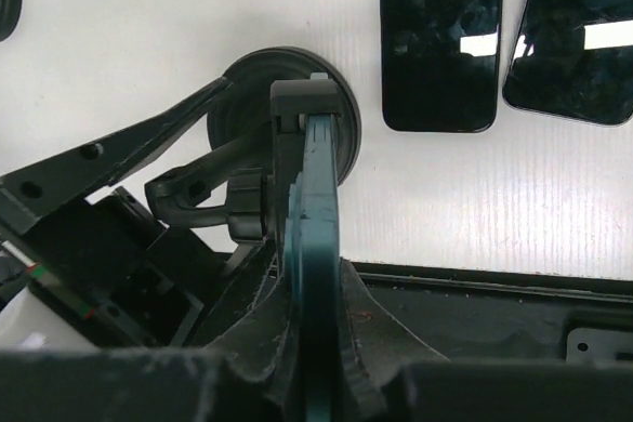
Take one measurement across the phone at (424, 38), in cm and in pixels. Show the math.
Real size ≈ 7.1 cm
Edges: (381, 38), (499, 38)
Size in the image = 499 - 381 = 118 px
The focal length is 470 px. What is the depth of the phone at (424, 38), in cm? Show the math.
Depth = focal length · real size / size in the image = 470 · 7.1 / 118 = 28.3 cm
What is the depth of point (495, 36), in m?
0.268
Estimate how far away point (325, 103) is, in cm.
14.7
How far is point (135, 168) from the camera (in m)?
0.217
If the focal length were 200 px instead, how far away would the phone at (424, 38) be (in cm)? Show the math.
Depth = focal length · real size / size in the image = 200 · 7.1 / 118 = 12.0 cm
